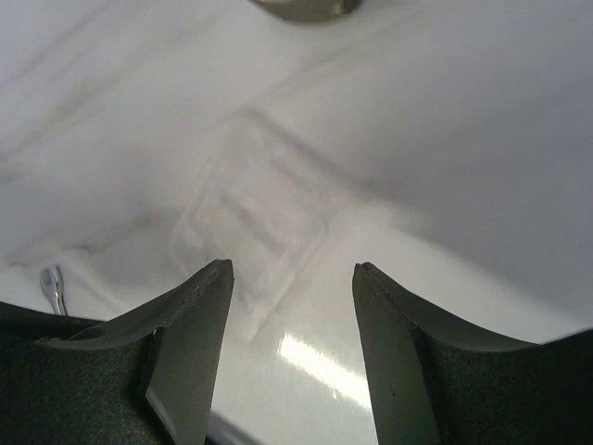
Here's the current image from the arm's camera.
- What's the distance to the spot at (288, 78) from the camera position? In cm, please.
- 19.7 centimeters
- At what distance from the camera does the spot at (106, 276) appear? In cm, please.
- 31.3 centimeters
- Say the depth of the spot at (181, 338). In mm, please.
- 86 millimeters
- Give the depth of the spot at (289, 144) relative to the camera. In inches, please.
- 7.9 inches
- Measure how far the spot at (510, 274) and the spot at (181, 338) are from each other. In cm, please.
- 12.8 centimeters
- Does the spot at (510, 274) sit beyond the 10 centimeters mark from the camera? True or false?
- true
